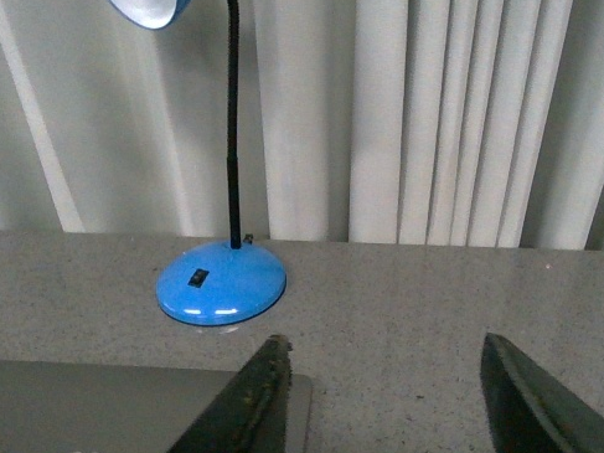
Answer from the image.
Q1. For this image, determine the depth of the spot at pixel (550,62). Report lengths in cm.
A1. approx. 47.3 cm

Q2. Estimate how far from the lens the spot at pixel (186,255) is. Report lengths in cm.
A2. approx. 57.4 cm

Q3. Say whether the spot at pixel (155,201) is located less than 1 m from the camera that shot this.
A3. yes

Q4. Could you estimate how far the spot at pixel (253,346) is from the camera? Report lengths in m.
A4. approx. 0.468 m

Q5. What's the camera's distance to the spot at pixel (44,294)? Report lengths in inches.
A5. approx. 21.8 in

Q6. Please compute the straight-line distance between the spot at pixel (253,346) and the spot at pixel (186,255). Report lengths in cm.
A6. approx. 15.8 cm

